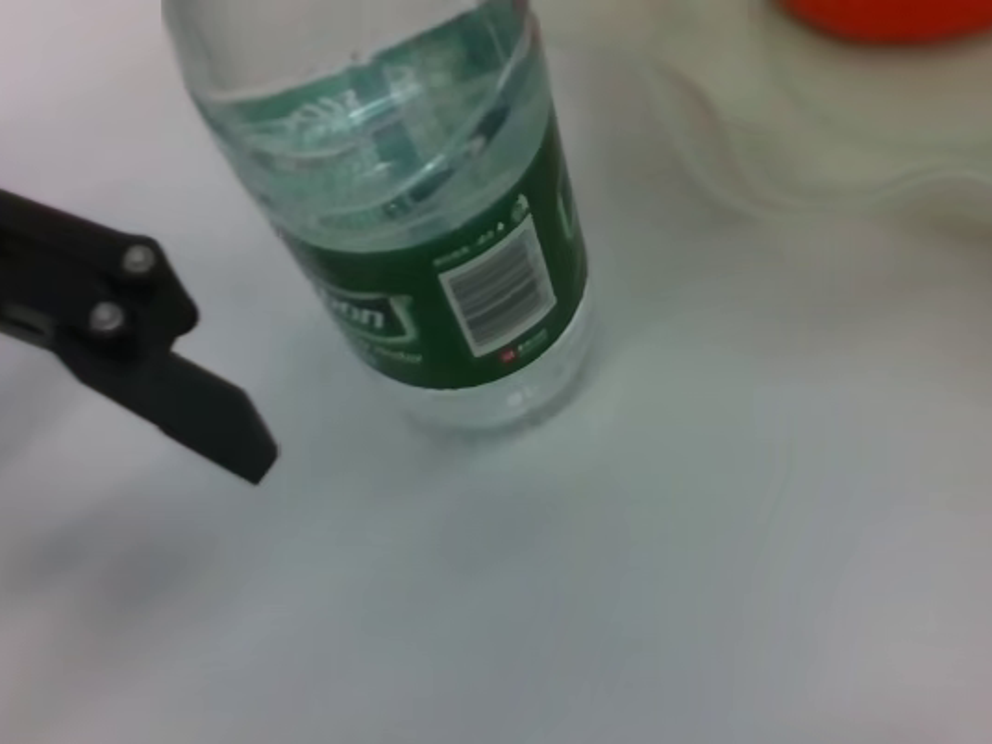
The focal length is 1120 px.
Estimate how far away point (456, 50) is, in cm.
17.2
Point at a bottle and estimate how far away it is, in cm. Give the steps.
Pixel: (463, 243)
Opposite edges: (272, 227), (565, 165)
Size in the image = √((565 − 272)² + (227 − 165)²) = 299 px
Physical size ≈ 5.5 cm
Distance = focal length × physical size ÷ size in the image = 1120 × 5.5 ÷ 299 = 20.6 cm
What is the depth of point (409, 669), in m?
0.247
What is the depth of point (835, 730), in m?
0.224
